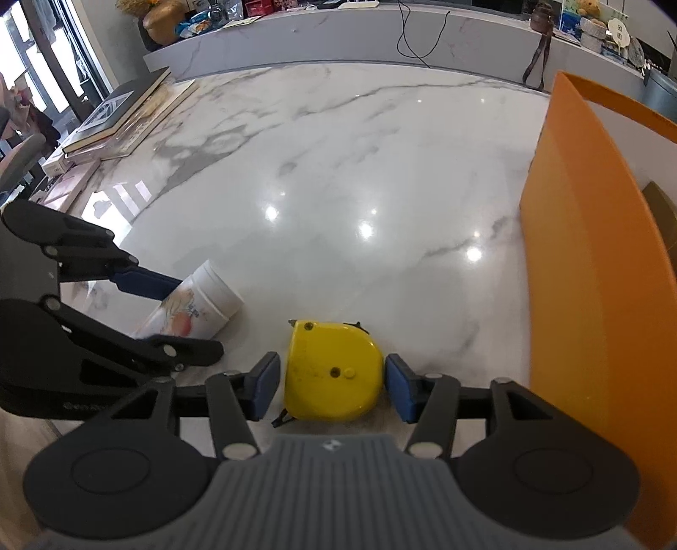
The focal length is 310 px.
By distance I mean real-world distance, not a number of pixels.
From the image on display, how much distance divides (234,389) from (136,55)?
2864 mm

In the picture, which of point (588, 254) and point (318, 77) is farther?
point (318, 77)

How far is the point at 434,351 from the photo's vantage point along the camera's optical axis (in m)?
0.171

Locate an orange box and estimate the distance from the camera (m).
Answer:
(593,270), 0.097 m

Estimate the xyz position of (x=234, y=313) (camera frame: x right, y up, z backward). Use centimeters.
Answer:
(-6.5, -1.9, -20.3)

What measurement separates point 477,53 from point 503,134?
133.8 cm

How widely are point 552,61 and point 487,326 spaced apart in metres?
1.593

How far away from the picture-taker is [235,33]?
1361 mm

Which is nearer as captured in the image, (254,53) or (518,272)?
(518,272)

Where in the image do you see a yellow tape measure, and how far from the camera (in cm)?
[331,372], 13.8 cm

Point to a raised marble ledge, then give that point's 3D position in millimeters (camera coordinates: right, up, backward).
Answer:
(338,37), at (31, 1261, -1264)

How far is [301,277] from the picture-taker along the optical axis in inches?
8.23

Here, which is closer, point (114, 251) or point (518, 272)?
point (114, 251)

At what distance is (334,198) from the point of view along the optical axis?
0.243 meters

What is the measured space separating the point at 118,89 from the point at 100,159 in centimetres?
19.7

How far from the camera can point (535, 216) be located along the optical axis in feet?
0.573

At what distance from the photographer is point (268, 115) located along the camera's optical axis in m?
0.339

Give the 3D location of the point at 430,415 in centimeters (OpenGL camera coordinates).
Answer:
(2.4, -3.3, -7.1)

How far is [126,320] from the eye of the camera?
8.43 inches

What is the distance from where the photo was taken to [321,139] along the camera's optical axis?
0.291 m
